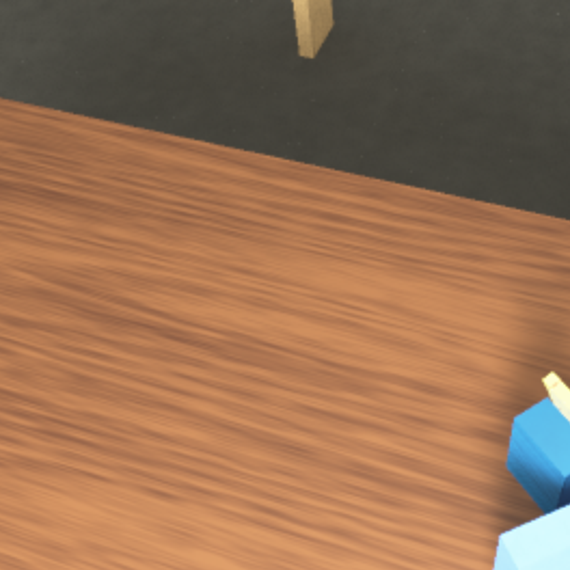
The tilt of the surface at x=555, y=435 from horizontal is 0°.
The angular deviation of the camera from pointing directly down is 38°.
